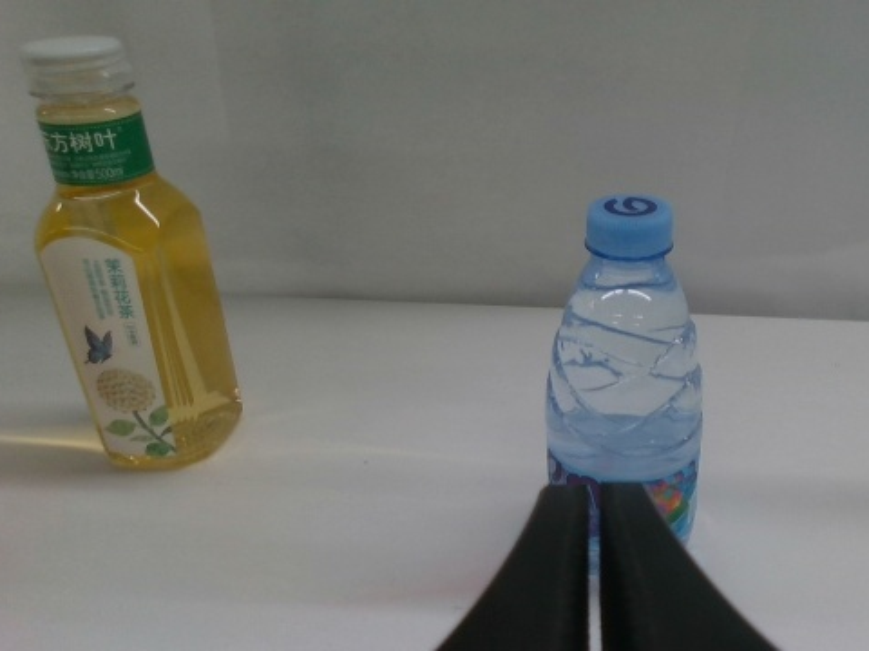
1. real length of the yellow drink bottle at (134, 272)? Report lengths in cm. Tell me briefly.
Approximately 20.7 cm.
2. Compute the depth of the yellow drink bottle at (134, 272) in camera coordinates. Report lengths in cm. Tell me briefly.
Looks like 36.7 cm.
